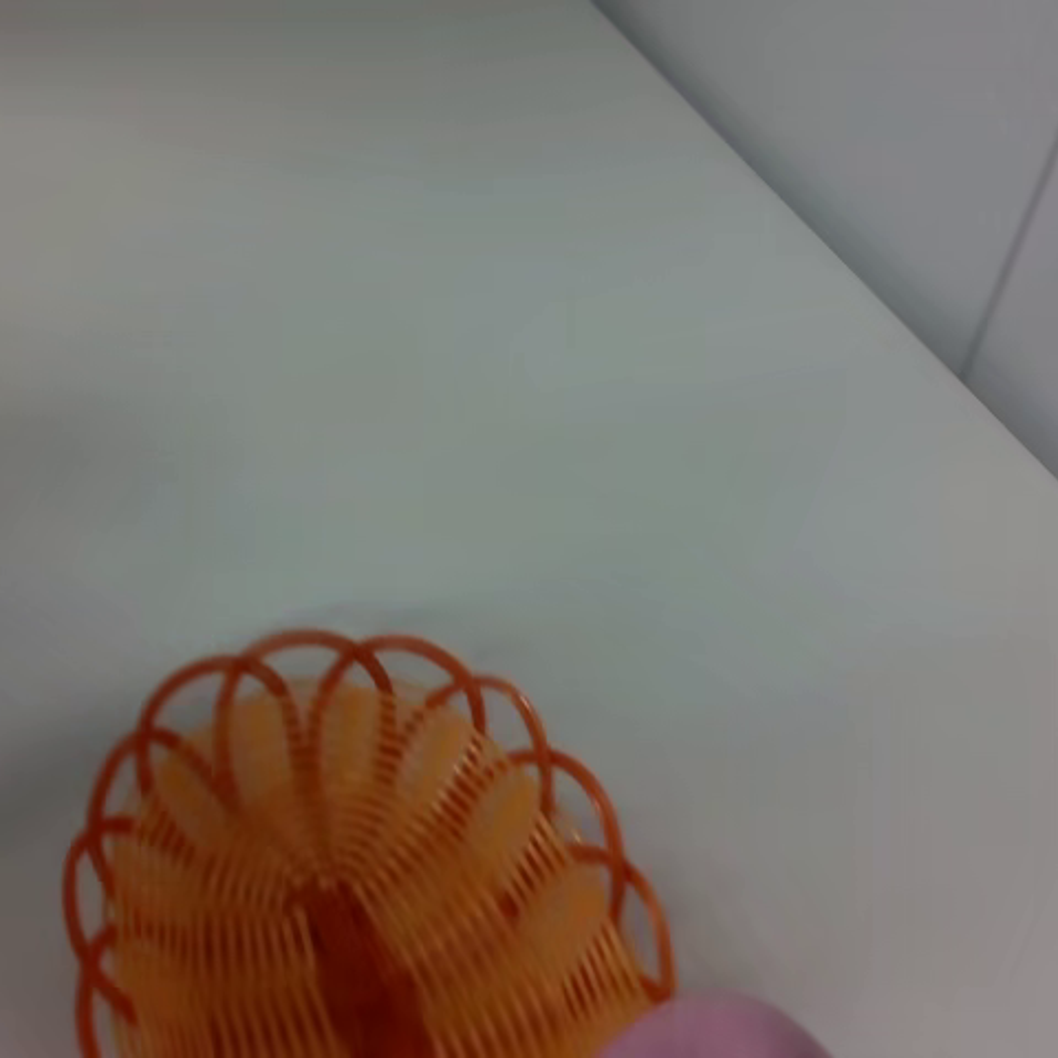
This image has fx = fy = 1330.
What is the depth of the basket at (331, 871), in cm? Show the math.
Actual span ≈ 13.6 cm
Opposite edges: (73, 844), (620, 844)
Span in the image = 620 − 73 = 547 px
Depth = focal length × actual span / span in the image = 1330 × 13.6 / 547 = 33.1 cm
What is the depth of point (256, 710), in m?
0.338
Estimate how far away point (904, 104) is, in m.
0.469
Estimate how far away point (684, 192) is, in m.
0.550
